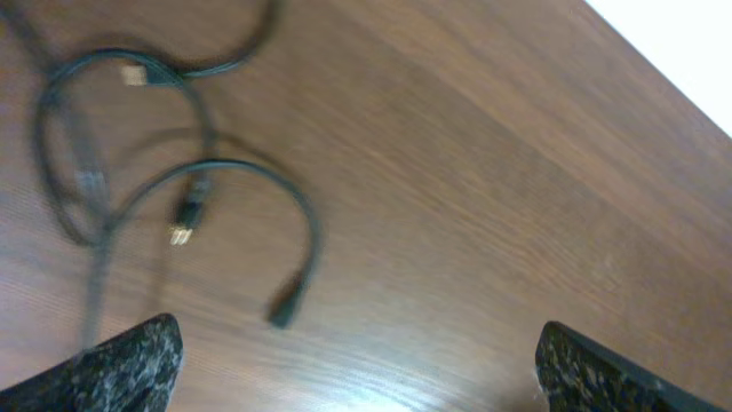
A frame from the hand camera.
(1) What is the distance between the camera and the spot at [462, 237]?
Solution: About 33.6cm.
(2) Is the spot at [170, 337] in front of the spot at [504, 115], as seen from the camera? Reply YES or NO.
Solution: YES.
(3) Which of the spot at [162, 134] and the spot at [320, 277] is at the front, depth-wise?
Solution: The spot at [162, 134].
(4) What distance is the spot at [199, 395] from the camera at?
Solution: About 28.3cm.
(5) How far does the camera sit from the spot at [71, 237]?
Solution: About 25.0cm.
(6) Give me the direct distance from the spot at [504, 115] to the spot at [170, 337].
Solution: About 32.4cm.
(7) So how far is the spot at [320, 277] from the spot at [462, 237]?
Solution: About 13.2cm.
